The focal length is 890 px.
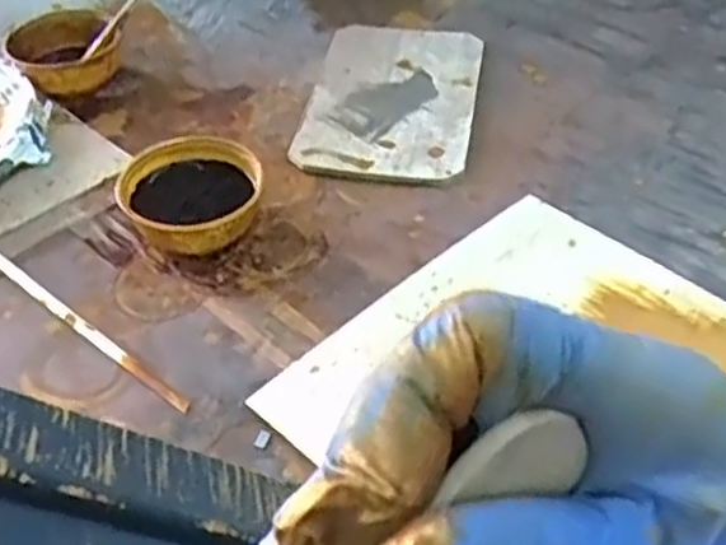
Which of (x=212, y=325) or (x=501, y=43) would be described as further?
(x=501, y=43)

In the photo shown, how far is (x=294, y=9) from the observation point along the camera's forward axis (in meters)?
0.992

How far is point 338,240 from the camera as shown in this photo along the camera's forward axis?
72.0 centimetres

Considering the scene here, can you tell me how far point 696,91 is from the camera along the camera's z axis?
2.799ft

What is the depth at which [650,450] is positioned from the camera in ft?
0.466

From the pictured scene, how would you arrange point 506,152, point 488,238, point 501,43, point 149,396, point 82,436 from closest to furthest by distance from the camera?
point 82,436, point 149,396, point 488,238, point 506,152, point 501,43

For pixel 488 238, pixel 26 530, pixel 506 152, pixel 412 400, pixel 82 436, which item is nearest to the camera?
pixel 412 400

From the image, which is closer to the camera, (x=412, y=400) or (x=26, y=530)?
(x=412, y=400)

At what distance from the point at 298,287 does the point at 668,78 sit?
1.453 ft

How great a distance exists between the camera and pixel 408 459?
13.6 cm

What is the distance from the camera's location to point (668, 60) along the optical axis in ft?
2.900

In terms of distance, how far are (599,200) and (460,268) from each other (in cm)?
15.3

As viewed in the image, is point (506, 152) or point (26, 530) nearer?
point (26, 530)

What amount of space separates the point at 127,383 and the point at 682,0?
2.447 ft

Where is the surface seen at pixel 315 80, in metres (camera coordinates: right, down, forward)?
(-0.047, -0.190, 0.881)

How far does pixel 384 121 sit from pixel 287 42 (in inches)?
7.32

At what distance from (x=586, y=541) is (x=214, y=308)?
0.551 meters

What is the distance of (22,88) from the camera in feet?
2.745

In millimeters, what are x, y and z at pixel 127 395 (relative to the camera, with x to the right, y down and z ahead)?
(-161, 84, 605)

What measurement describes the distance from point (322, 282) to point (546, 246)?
0.586 feet

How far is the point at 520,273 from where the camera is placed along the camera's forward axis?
27.20 inches

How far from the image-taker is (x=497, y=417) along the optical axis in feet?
0.472

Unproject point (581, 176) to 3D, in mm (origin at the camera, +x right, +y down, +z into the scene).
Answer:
(191, -84, 777)
